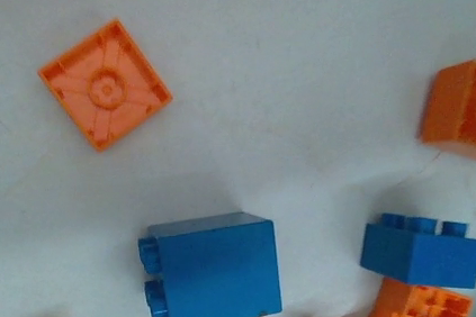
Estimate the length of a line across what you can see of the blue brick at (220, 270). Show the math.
True size ~ 4.9 cm
Edge pixels: (145, 282), (277, 262)
Size in the image = sqrt((277 - 145)**2 + (282 - 262)**2) = 134 px
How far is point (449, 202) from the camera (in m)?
0.197
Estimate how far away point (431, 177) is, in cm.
19.4
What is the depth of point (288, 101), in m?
0.174
